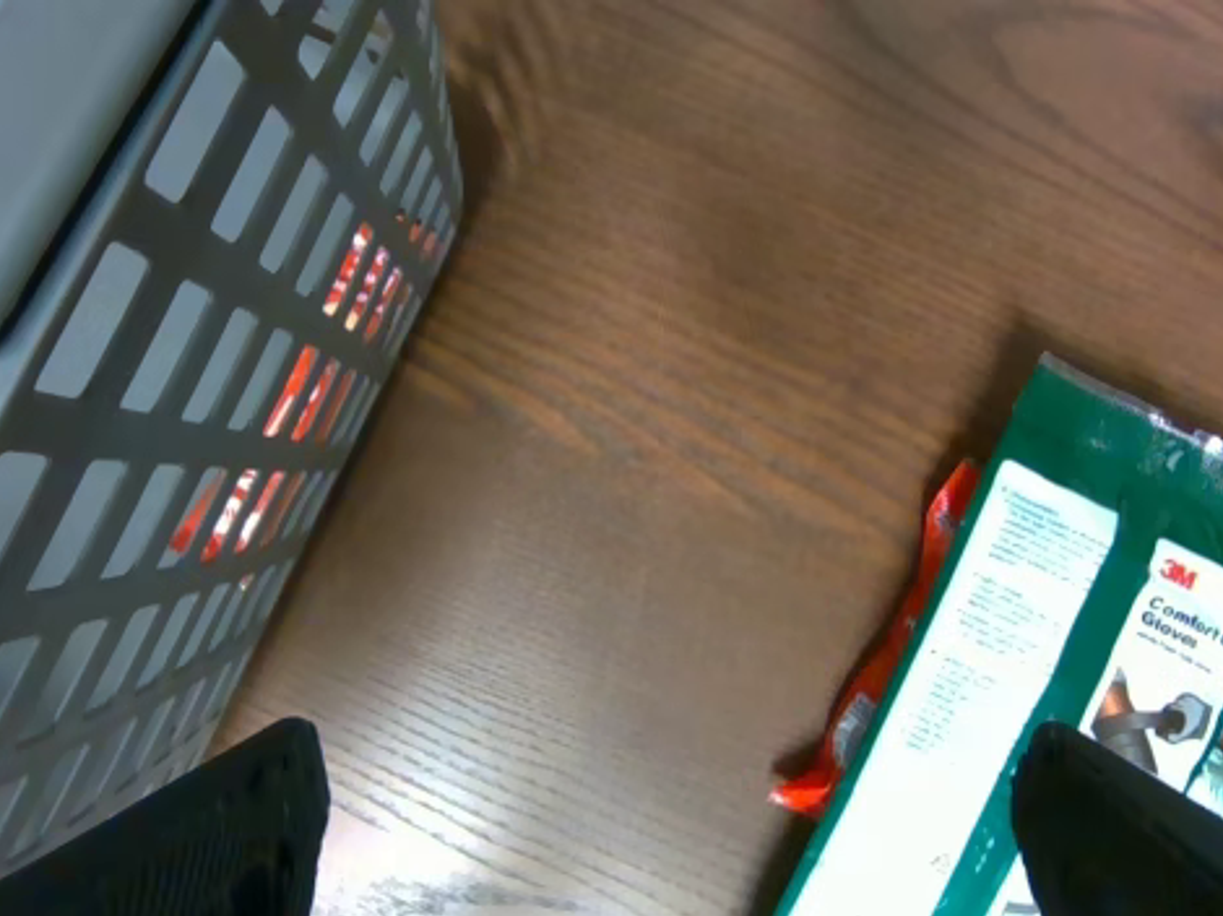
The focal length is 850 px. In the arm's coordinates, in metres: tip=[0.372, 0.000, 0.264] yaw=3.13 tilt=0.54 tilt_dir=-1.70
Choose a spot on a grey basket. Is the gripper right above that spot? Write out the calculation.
Grey basket: pixel (9, 451)
Going straight down, the gripper lands at: (616, 599)
Error right in the image ≈ -0.095 m
Error up in the image ≈ 0.038 m
Image right, in the arm's axes = (cos(yaw), sin(yaw)) = (cos(3.13), sin(3.13)) = (-1.000, 0.012)
Image up, in the arm's axes = (-sin(yaw), cos(yaw)) = (-0.012, -1.000)
Move = error right × image right + error up × image up = -0.095 × (-1.000, 0.012) + 0.038 × (-0.012, -1.000) = (0.095, -0.039) m
Target = tip + move = (0.372, 0.000) + (0.095, -0.039) = (0.467, -0.039) m
Distance to move = √(0.095² + (-0.039)²) = 0.103 m
Lined up (within 0.02 m)? 0.103 ≥ 0.02, so no
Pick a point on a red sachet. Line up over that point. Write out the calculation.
Red sachet: pixel (800, 794)
Going straight down, the gripper lands at: (616, 599)
Error right in the image ≈ 0.078 m
Error up in the image ≈ -0.082 m
Image right, in the arm's axes = (cos(yaw), sin(yaw)) = (cos(3.13), sin(3.13)) = (-1.000, 0.012)
Image up, in the arm's axes = (-sin(yaw), cos(yaw)) = (-0.012, -1.000)
Move = error right × image right + error up × image up = 0.078 × (-1.000, 0.012) + (-0.082) × (-0.012, -1.000) = (-0.077, 0.083) m
Target = tip + move = (0.372, 0.000) + (-0.077, 0.083) = (0.295, 0.083) m
Distance to move = √((-0.077)² + 0.083²) = 0.113 m
Already lined up (within 0.02 m)? 0.113 ≥ 0.02, so no
